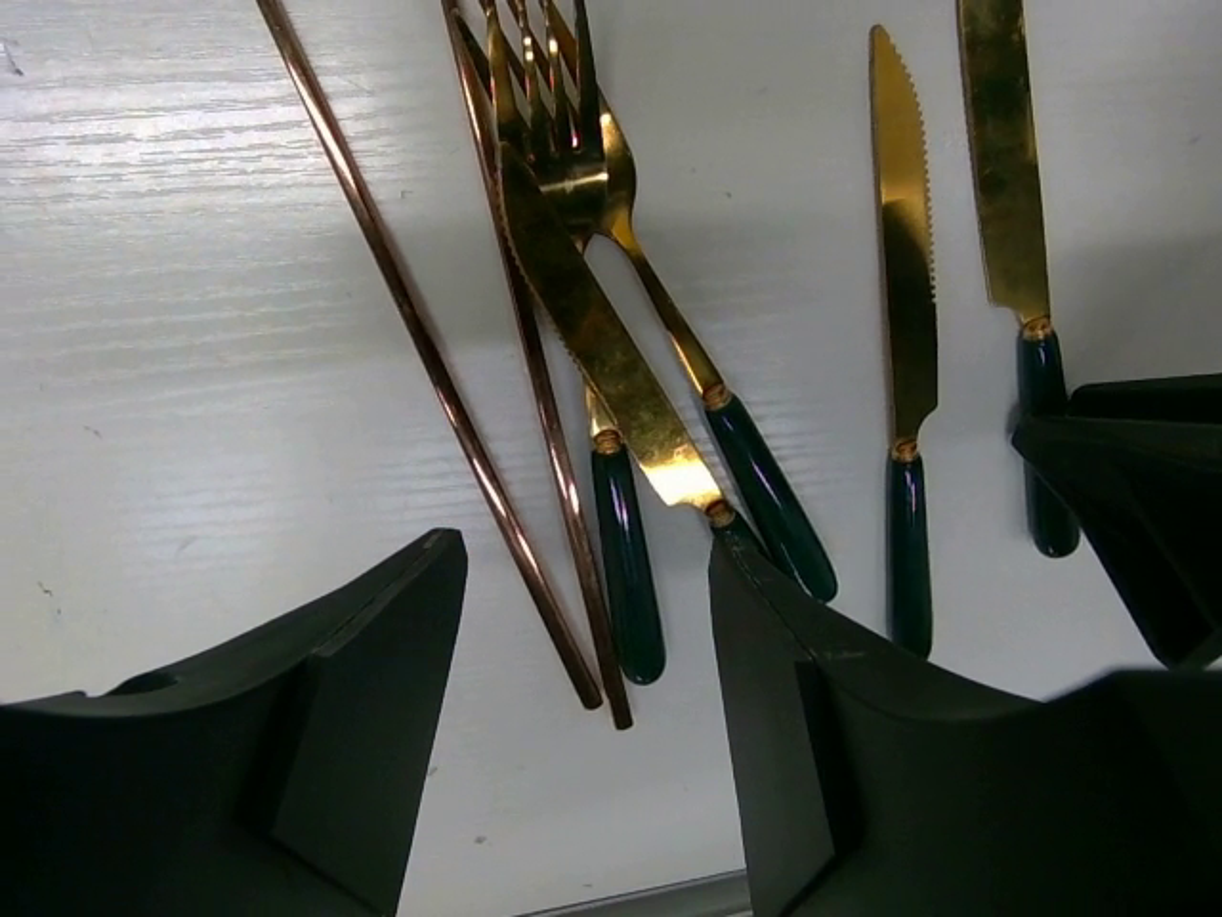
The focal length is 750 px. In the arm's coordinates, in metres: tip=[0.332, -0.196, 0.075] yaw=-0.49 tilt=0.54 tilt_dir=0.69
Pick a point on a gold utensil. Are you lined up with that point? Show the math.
Gold utensil: pixel (990, 27)
Going straight down, the gripper lands at: (541, 445)
Offset right in the image: about 0.112 m
Offset up in the image: about 0.103 m
Image right, in the arm's axes = (cos(yaw), sin(yaw)) = (cos(-0.49), sin(-0.49)) = (0.882, -0.471)
Image up, in the arm's axes = (-sin(yaw), cos(yaw)) = (0.471, 0.882)
Move = offset right * image right + offset up * image up = 0.112 * (0.882, -0.471) + 0.103 * (0.471, 0.882) = (0.147, 0.038) m
New position = tip + move = (0.332, -0.196) + (0.147, 0.038) = (0.479, -0.158) m
Length of the move = sqrt(0.147^2 + 0.038^2) = 0.152 m
Lined up (within 0.02 m)? 0.152 >= 0.02, so no
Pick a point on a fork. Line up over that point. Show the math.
Fork: pixel (587, 172)
Going straight down, the gripper lands at: (541, 445)
Offset right in the image: about 0.011 m
Offset up in the image: about 0.068 m
Image right, in the arm's axes = (cos(yaw), sin(yaw)) = (cos(-0.49), sin(-0.49)) = (0.882, -0.471)
Image up, in the arm's axes = (-sin(yaw), cos(yaw)) = (0.471, 0.882)
Move = offset right * image right + offset up * image up = 0.011 * (0.882, -0.471) + 0.068 * (0.471, 0.882) = (0.042, 0.055) m
New position = tip + move = (0.332, -0.196) + (0.042, 0.055) = (0.374, -0.141) m
Length of the move = sqrt(0.042^2 + 0.055^2) = 0.069 m
Already lined up (within 0.02 m)? 0.069 >= 0.02, so no
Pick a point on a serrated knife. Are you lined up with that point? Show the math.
Serrated knife: pixel (902, 176)
Going straight down, the gripper lands at: (541, 445)
Offset right in the image: about 0.095 m
Offset up in the image: about 0.069 m
Image right, in the arm's axes = (cos(yaw), sin(yaw)) = (cos(-0.49), sin(-0.49)) = (0.882, -0.471)
Image up, in the arm's axes = (-sin(yaw), cos(yaw)) = (0.471, 0.882)
Move = offset right * image right + offset up * image up = 0.095 * (0.882, -0.471) + 0.069 * (0.471, 0.882) = (0.116, 0.016) m
New position = tip + move = (0.332, -0.196) + (0.116, 0.016) = (0.448, -0.180) m
Length of the move = sqrt(0.116^2 + 0.016^2) = 0.117 m
Lined up (within 0.02 m)? 0.117 >= 0.02, so no
